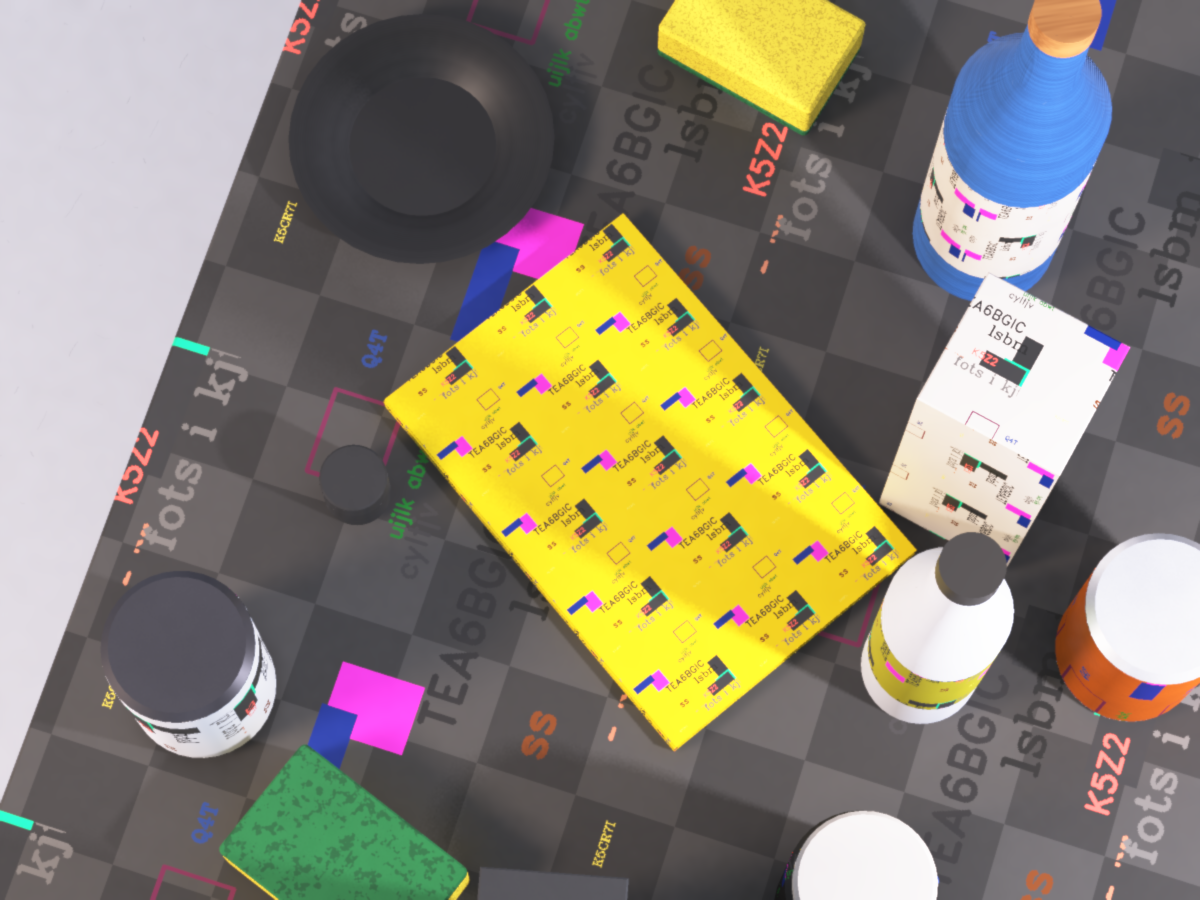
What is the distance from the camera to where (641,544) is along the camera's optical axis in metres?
1.614

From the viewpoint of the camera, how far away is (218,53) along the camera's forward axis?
2501 millimetres

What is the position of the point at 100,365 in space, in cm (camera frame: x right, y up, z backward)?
(-38.7, 6.5, -243.4)

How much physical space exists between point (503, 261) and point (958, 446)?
0.308 metres

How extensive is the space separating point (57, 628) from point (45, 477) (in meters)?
0.119

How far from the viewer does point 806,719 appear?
1.601m

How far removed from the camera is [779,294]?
1659 millimetres

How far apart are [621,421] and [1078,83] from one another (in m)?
0.322

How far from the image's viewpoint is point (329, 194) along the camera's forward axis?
165.9 centimetres

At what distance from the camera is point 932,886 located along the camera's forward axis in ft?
4.789

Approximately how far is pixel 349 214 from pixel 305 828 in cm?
32.9

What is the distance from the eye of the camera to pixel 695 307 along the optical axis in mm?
1647

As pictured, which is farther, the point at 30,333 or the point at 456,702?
the point at 30,333

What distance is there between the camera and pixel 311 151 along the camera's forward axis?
1.665 meters

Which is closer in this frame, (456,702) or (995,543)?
(995,543)

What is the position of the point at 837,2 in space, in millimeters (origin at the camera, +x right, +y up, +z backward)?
(129, 242, -1702)

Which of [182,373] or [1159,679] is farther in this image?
[182,373]
